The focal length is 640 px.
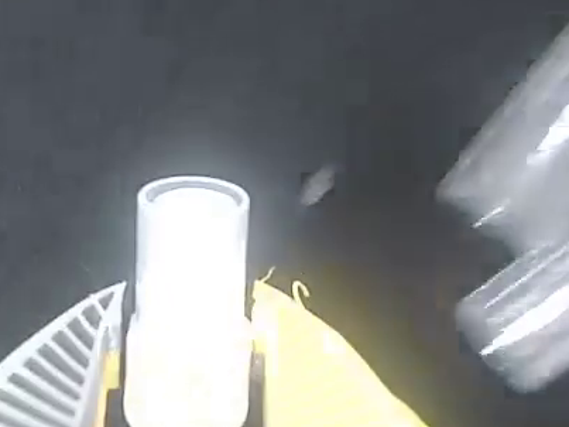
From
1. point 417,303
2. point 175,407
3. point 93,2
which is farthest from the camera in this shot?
point 417,303

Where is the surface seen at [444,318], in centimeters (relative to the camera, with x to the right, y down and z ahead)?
(6.4, 4.2, 26.8)

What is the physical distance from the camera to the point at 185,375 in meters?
0.120

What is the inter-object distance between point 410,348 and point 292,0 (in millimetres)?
144

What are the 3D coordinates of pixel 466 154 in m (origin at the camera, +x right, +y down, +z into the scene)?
(0.067, -0.022, 0.248)

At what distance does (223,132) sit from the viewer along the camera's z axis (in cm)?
23.4

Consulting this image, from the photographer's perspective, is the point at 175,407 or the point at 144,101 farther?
the point at 144,101

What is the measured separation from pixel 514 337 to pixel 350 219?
7.5 cm

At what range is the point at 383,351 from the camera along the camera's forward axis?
267 millimetres

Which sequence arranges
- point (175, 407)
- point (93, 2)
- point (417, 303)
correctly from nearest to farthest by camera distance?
point (175, 407), point (93, 2), point (417, 303)

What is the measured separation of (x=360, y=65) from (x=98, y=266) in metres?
0.123

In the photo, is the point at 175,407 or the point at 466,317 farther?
the point at 466,317

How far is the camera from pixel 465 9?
0.234 metres

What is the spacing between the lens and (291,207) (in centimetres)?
24.5

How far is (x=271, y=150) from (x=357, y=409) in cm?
15.0

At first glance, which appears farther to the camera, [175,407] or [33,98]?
[33,98]

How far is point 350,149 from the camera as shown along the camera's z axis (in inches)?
9.54

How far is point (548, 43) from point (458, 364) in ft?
0.423

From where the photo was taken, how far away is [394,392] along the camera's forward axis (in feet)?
0.895

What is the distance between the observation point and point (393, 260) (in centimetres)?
25.8

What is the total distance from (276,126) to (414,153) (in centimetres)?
5.3

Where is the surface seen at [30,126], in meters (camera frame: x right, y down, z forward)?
(-0.091, -0.031, 0.223)

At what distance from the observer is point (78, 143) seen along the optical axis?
0.227 m
